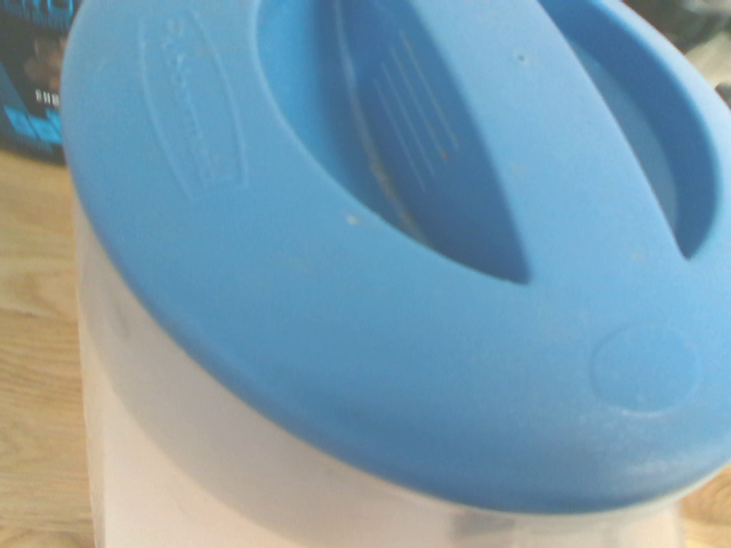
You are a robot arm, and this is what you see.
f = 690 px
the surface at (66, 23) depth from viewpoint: 0.286 m
